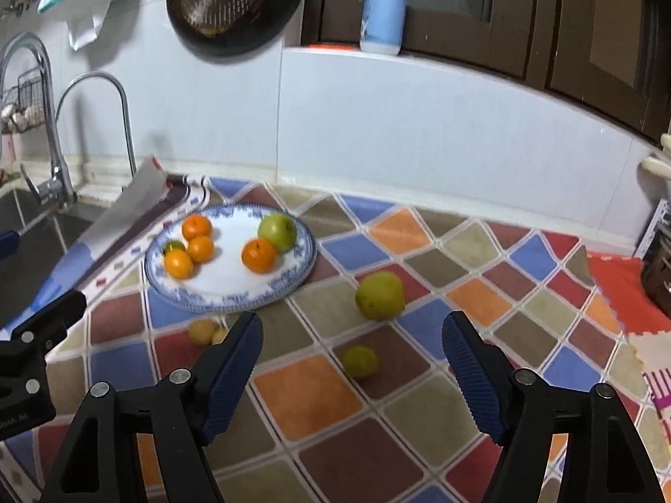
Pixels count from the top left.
1. Order the large green pear-like fruit at (379, 295) and the blue-and-white plate at (299, 267) by distance to the camera: which is closest? Reply in plain English.
The large green pear-like fruit is closer to the camera.
2. Set the gripper width for the small green fruit at (359, 362): how wide is it? Report lengths in centimeters. No need to be exact. Reply in plain English.
About 3 centimetres.
3. I'm wondering how far the small yellow fruit at (203, 331) is from the green apple at (278, 231). Report lengths in centimeters. No need to be exact. Reply in plain English.
Roughly 15 centimetres.
4. In terms of depth, which comes first from the camera: the small green fruit at (359, 362) or the green apple at (278, 231)? Reply in plain English.
The small green fruit is nearer.
5. How far does the camera sit from the small yellow fruit at (203, 331)? Report lengths in centimeters. No need to be exact. Reply in plain English.
It's roughly 23 centimetres from the lens.
